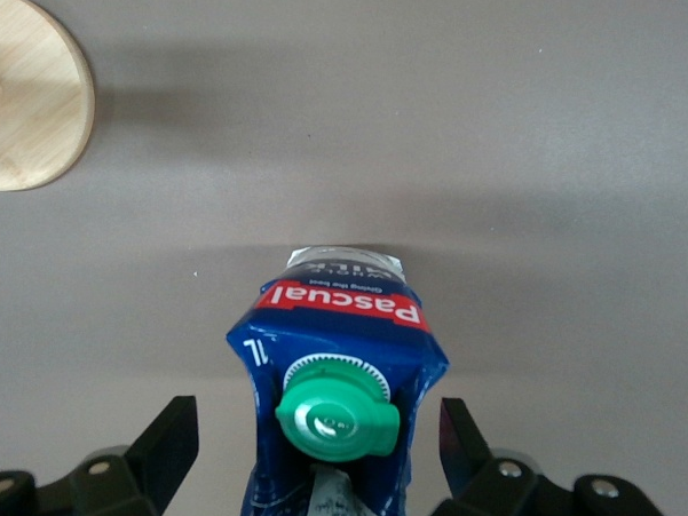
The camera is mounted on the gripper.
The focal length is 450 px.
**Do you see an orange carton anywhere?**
No

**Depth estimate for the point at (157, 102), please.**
29.2 cm

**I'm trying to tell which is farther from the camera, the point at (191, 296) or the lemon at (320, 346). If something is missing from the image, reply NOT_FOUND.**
NOT_FOUND

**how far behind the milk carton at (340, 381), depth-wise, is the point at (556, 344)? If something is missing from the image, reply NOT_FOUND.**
20.1 cm

